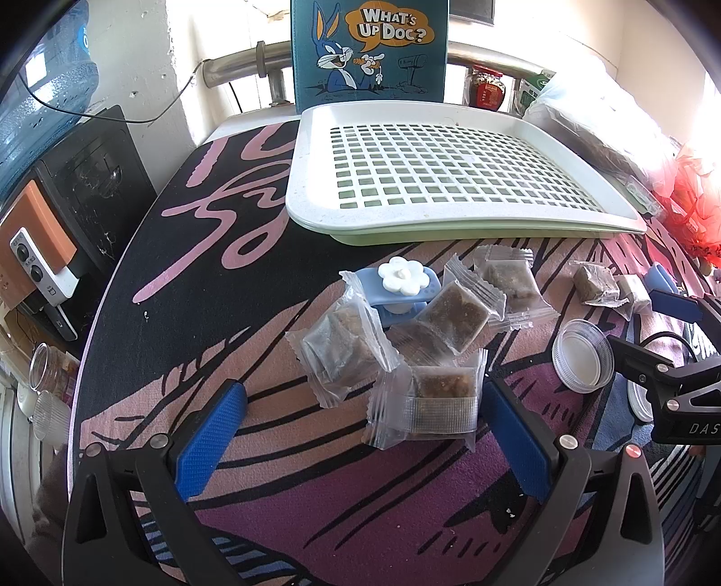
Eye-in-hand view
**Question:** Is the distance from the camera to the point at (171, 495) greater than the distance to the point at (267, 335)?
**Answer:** no

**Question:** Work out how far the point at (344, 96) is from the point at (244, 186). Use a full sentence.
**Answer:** The distance of the point at (344, 96) from the point at (244, 186) is about 28.8 centimeters.

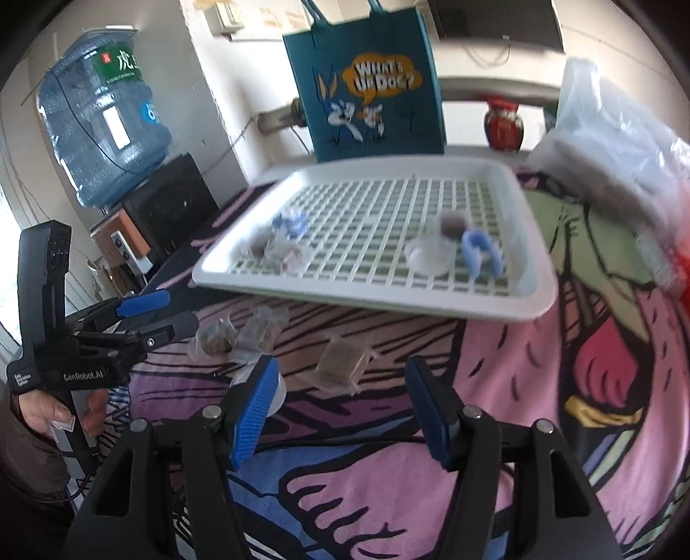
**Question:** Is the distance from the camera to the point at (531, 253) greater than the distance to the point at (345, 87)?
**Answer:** no

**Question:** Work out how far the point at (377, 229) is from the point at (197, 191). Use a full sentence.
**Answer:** The distance of the point at (377, 229) from the point at (197, 191) is about 47.2 centimeters.

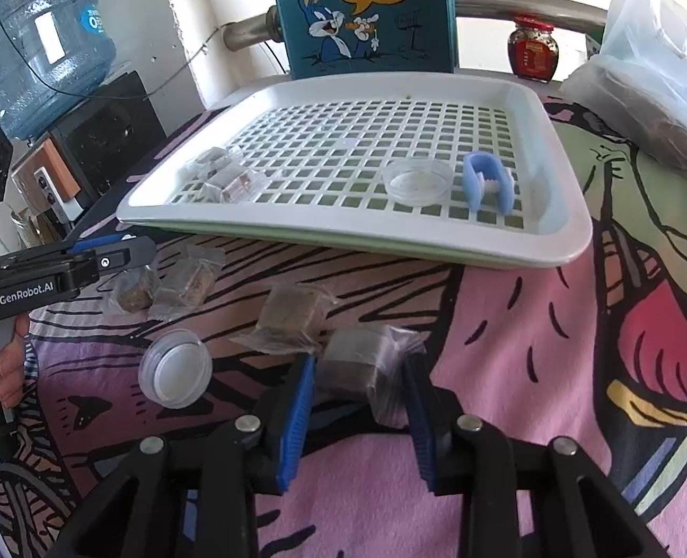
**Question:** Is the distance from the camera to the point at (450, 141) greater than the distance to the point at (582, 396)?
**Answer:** yes

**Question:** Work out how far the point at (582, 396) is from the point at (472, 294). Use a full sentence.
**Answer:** The distance of the point at (582, 396) from the point at (472, 294) is about 7.1 centimeters.

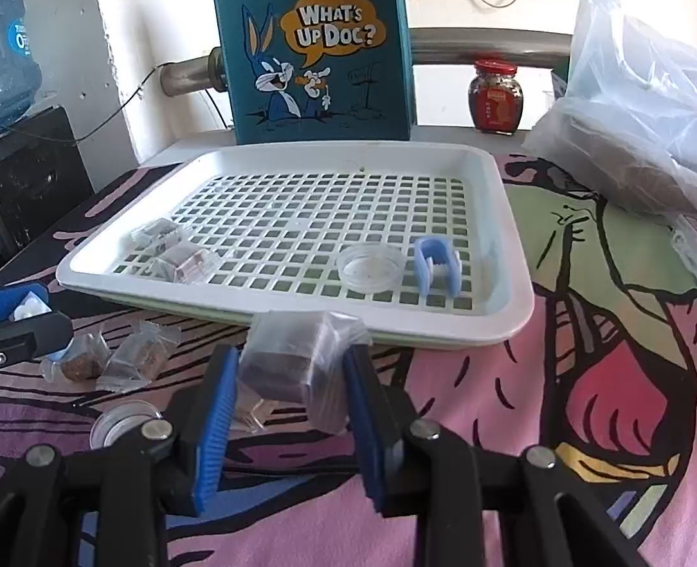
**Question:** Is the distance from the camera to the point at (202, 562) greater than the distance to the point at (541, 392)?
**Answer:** no

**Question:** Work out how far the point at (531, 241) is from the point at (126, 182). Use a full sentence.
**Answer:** The distance of the point at (531, 241) from the point at (126, 182) is about 48.4 centimeters.

